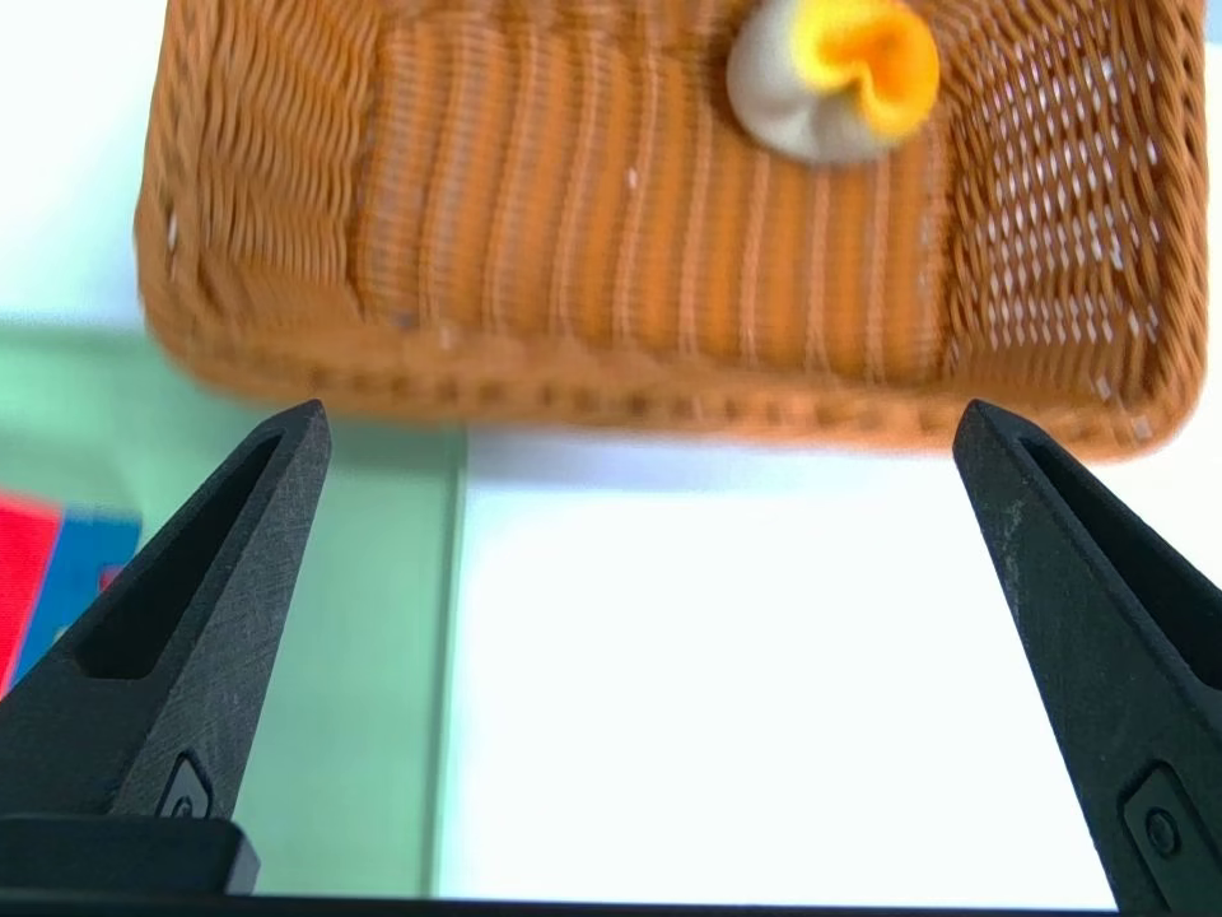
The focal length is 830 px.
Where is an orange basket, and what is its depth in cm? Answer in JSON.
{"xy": [479, 231], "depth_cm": 29.7}
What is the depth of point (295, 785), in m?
0.275
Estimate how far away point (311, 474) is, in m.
0.113
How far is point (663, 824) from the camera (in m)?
0.286
